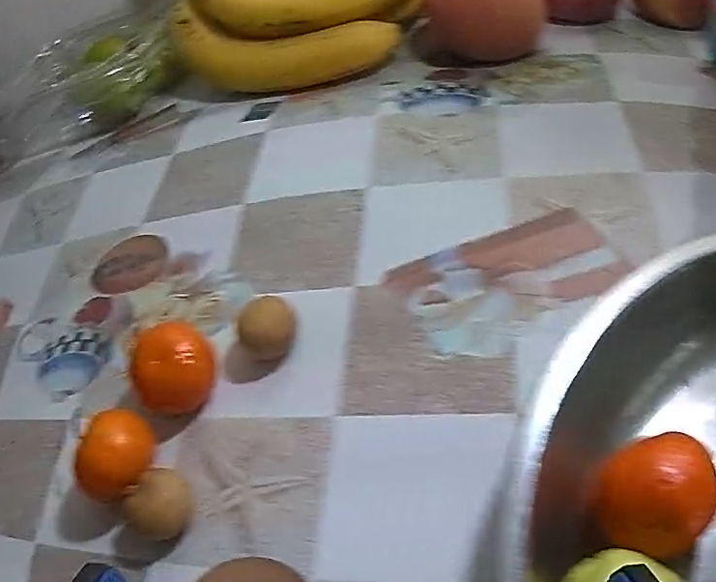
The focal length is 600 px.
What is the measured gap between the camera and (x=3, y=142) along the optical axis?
1.662ft

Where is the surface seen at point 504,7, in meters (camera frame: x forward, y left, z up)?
(0.309, -0.082, 0.168)

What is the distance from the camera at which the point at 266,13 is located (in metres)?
0.35

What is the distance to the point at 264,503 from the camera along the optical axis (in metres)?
0.20

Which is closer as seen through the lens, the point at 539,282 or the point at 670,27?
the point at 539,282

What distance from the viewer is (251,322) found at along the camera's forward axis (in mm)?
228

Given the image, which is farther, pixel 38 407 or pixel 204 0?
pixel 204 0

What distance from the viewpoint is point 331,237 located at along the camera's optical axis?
276 mm

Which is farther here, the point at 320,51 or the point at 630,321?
the point at 320,51

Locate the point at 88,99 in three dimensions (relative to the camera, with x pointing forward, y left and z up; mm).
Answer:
(408, 204, 156)

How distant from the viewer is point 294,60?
35.8 centimetres

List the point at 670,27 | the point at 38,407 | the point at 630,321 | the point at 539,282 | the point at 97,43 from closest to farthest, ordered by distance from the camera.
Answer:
1. the point at 630,321
2. the point at 539,282
3. the point at 38,407
4. the point at 670,27
5. the point at 97,43

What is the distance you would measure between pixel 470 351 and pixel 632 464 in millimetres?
85

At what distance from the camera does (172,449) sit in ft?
0.74

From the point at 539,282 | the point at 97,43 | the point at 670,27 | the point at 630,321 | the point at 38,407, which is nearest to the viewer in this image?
the point at 630,321

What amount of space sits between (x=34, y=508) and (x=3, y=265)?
19.7 cm

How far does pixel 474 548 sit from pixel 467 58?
0.30 m

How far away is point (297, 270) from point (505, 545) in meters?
0.16

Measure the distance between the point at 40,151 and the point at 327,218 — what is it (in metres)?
0.32

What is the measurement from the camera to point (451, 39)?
1.098ft

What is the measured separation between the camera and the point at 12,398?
0.27 m

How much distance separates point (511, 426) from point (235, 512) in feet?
0.34

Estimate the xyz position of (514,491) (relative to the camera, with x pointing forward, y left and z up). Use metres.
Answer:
(0.150, -0.043, -0.053)
